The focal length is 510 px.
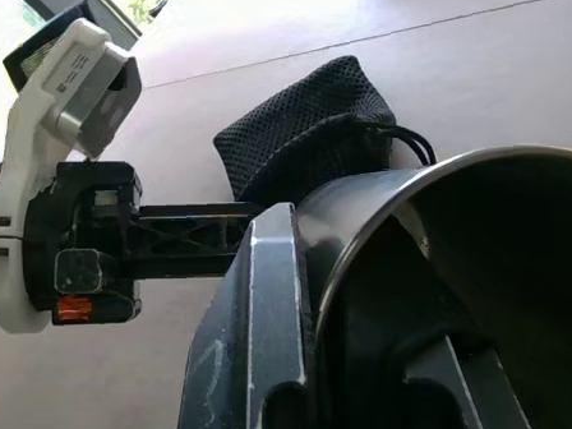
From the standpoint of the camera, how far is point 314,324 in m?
0.066

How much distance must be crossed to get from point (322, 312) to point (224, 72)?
40.5cm

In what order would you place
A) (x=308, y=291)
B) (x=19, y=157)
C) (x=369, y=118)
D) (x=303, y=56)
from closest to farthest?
(x=308, y=291)
(x=19, y=157)
(x=369, y=118)
(x=303, y=56)

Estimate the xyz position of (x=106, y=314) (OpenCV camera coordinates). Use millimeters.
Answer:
(-63, 35, 176)

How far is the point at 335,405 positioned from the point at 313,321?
0.011m

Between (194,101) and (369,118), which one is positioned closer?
(369,118)

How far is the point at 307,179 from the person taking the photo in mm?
222

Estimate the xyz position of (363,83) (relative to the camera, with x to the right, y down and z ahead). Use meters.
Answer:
(0.041, -0.070, 0.269)

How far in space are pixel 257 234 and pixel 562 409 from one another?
0.228 ft

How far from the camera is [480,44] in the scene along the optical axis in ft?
0.825

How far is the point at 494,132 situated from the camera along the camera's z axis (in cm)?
21.2

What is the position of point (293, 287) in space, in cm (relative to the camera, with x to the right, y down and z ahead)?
(0.1, 0.9, 6.3)

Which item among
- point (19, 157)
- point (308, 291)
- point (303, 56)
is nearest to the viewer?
point (308, 291)

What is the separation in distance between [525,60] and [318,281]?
7.93 inches

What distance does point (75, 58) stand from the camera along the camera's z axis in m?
0.173

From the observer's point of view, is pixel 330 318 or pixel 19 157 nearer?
pixel 330 318

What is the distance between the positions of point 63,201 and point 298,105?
14.9 centimetres

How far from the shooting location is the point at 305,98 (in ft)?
0.908

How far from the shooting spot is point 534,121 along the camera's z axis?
203 millimetres

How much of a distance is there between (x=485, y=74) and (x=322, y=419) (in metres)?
0.212

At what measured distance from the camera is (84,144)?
18.3cm

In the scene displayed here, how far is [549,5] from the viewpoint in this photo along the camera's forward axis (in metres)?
0.237
